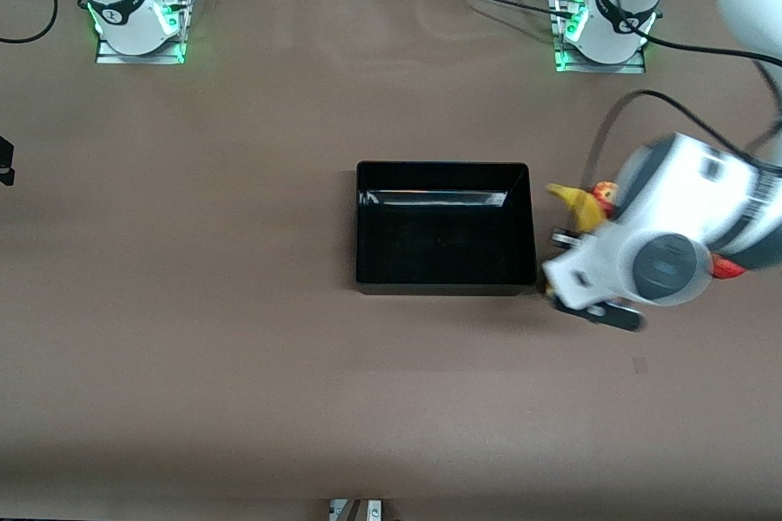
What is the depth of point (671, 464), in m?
0.99
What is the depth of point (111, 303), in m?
1.08
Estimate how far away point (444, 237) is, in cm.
112.0
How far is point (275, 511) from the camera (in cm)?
96.2
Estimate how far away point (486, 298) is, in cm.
108.8
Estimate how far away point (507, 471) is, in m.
0.99
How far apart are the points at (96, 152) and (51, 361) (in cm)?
43.7
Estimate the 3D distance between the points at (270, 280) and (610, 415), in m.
0.67
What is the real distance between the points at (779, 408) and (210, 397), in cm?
102.9
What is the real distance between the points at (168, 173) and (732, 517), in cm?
122.1
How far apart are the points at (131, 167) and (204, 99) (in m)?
0.21
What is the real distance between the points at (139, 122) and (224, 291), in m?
0.43
